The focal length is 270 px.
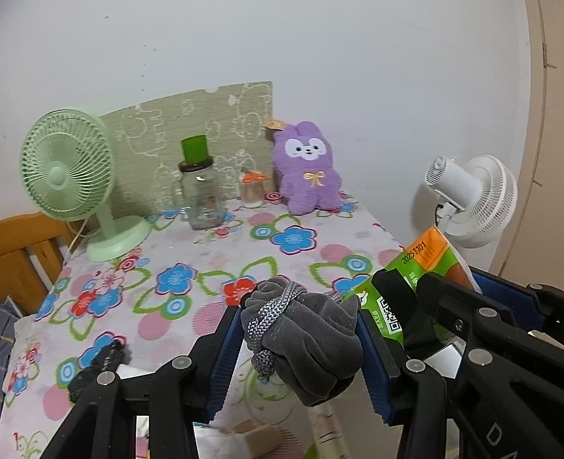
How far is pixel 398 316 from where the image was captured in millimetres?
116

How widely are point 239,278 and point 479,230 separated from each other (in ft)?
1.955

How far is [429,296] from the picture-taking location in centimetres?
10.1

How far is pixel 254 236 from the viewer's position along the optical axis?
49.6 centimetres

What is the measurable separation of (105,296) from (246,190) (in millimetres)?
365

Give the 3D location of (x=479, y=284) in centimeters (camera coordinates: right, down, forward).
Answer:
(9.5, 2.6, 10.1)

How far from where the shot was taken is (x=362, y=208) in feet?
1.843

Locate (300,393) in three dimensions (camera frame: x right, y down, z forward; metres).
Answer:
(0.007, 0.065, 0.092)

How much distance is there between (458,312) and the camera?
0.076 metres

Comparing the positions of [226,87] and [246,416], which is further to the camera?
[226,87]

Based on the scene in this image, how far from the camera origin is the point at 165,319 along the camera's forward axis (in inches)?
12.97

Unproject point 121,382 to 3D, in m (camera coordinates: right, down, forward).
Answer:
(-0.053, 0.048, 0.064)

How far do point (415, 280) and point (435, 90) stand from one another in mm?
772

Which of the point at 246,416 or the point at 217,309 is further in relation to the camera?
the point at 217,309

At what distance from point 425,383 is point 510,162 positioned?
1193mm

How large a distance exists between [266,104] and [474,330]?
615 mm

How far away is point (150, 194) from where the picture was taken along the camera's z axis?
61.4 cm

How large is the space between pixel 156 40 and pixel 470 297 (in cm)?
68.0

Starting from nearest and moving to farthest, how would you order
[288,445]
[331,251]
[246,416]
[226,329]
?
[226,329] < [288,445] < [246,416] < [331,251]

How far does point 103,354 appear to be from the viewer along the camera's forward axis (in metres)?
0.241

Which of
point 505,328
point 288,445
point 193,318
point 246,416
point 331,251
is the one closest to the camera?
point 505,328

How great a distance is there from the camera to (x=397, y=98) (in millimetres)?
619
